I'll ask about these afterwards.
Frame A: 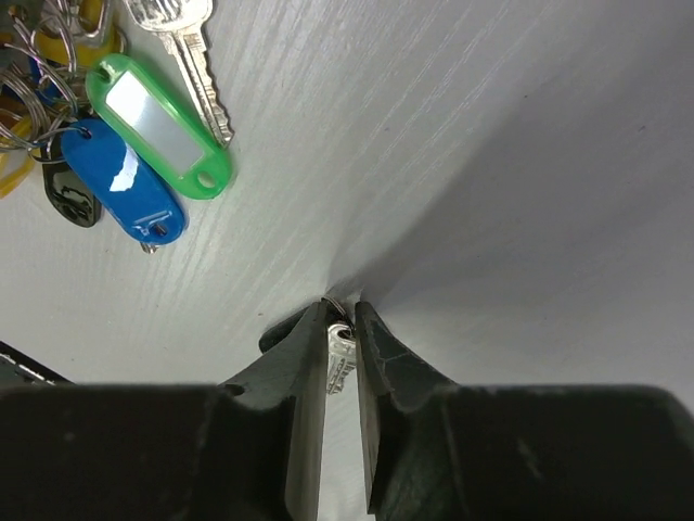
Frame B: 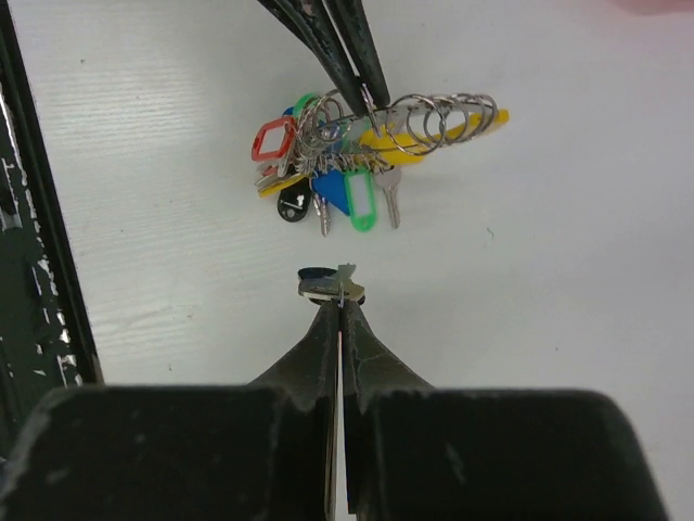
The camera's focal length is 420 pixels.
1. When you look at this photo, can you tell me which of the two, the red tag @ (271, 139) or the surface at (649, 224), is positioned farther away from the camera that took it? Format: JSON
{"estimate": "surface at (649, 224)"}
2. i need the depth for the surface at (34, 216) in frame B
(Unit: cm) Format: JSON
{"estimate_cm": 27}
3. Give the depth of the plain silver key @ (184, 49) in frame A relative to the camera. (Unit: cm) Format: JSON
{"estimate_cm": 11}
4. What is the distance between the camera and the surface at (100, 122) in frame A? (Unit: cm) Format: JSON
{"estimate_cm": 13}
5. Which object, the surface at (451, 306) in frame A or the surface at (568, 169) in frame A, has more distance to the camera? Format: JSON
{"estimate": "surface at (451, 306) in frame A"}
